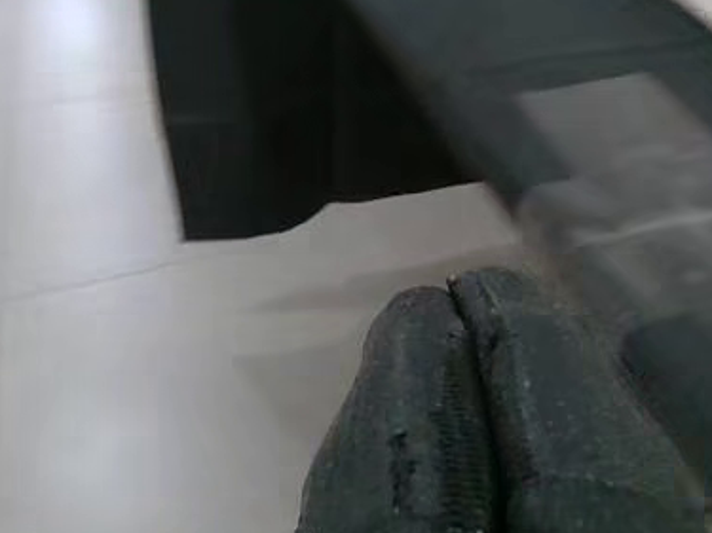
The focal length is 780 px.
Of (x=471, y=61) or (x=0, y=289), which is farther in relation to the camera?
(x=0, y=289)

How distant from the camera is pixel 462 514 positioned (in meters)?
0.061

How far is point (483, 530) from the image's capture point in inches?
2.42

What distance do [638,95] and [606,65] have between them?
0.063ft

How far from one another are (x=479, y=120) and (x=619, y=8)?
0.099m

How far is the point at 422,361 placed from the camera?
75 millimetres

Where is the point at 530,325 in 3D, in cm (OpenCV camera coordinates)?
(1.8, 0.6, 8.0)

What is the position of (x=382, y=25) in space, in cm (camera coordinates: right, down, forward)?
(1.0, -9.1, 28.5)

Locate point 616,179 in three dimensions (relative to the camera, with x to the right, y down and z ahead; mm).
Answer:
(72, -24, 208)

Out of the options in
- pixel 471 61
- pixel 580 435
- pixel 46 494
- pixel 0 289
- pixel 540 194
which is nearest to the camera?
pixel 580 435

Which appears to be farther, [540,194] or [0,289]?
[0,289]

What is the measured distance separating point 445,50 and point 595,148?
0.071 m

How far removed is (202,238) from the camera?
98.4 cm

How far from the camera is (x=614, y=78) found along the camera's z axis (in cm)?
24.7

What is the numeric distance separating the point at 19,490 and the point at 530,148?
88.0 centimetres

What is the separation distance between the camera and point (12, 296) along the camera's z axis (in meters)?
1.153

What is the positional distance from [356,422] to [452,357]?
12 millimetres

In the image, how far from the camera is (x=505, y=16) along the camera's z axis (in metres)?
0.279

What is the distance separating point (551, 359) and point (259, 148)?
2.654ft

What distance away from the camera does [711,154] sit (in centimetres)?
21.7

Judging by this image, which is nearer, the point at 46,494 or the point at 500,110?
the point at 500,110

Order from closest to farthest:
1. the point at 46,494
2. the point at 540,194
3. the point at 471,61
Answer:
the point at 540,194 < the point at 471,61 < the point at 46,494

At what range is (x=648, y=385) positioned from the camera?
0.548 feet
